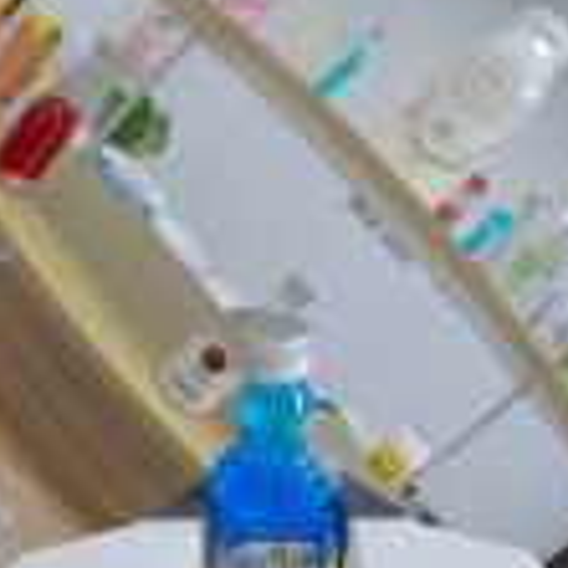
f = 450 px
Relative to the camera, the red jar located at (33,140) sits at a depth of 0.8 ft.
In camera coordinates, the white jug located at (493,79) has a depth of 0.6 ft.
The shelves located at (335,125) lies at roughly 0.6 ft from the camera.
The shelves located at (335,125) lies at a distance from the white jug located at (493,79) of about 0.3 ft.
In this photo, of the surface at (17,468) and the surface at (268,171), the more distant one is the surface at (268,171).
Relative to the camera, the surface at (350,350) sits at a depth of 6.9 ft.
